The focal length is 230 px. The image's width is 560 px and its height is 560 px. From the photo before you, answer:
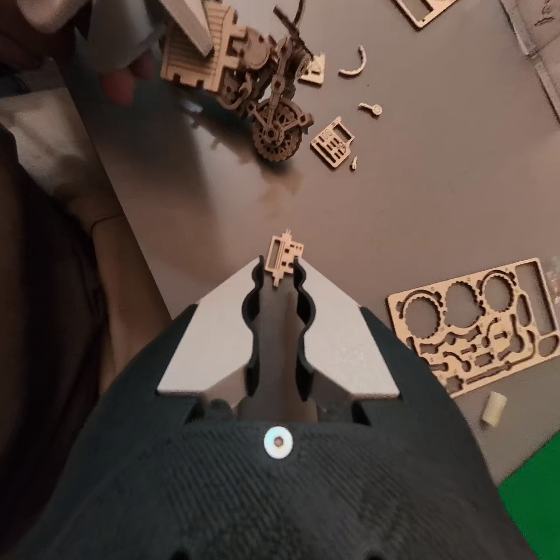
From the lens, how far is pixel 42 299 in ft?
0.480

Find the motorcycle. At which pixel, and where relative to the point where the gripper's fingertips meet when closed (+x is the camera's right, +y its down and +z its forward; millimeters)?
(248, 75), offset (-19, -110, -10)

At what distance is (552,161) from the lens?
9.55 inches

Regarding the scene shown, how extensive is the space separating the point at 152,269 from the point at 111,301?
0.073 metres

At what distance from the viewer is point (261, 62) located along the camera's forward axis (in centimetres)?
14.0

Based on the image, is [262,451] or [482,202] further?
[482,202]

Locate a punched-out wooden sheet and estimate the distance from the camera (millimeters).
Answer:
[475,327], 200 millimeters

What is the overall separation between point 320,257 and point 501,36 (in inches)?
12.57

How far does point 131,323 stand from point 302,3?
231mm

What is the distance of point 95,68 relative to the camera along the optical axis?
0.380 ft

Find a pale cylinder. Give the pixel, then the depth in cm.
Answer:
(494, 410), 18.7 cm

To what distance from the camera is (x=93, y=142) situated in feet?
0.506

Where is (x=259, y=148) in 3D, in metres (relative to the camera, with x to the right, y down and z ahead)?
(-0.015, -0.095, 0.170)

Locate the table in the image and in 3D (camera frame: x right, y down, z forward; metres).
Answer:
[424, 197], at (0.126, -0.072, 0.205)

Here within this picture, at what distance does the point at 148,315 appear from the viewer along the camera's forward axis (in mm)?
196

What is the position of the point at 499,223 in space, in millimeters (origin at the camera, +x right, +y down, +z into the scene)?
(205, -53, 219)

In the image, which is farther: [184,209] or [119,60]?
[184,209]

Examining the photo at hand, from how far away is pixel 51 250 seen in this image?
0.159 metres

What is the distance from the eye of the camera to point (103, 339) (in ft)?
0.613

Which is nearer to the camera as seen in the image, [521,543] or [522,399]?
[521,543]

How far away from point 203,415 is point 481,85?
0.362 metres
